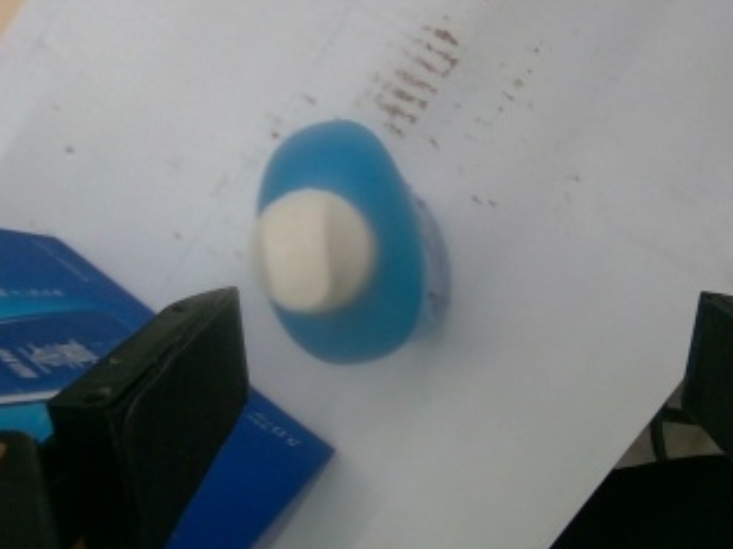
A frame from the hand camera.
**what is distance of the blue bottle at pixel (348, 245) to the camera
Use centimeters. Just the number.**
13.0

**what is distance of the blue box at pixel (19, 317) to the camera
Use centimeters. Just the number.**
25.4

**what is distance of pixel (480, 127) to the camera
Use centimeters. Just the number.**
30.9

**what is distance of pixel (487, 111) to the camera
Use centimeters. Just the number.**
30.8

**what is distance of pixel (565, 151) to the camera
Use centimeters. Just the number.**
29.8

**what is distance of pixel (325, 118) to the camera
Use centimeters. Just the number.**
33.0

